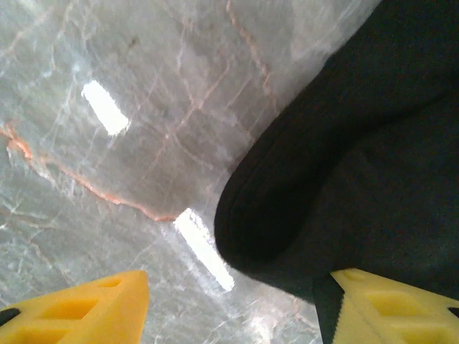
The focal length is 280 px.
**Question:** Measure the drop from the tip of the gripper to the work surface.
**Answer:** approximately 0.022 m

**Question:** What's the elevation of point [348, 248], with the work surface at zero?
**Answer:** approximately 0.019 m

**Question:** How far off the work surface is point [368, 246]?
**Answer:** approximately 0.017 m

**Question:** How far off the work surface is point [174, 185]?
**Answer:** approximately 0.000 m

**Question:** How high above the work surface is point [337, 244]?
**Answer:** approximately 0.019 m

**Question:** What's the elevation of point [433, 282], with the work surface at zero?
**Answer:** approximately 0.016 m

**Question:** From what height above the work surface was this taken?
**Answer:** approximately 0.092 m

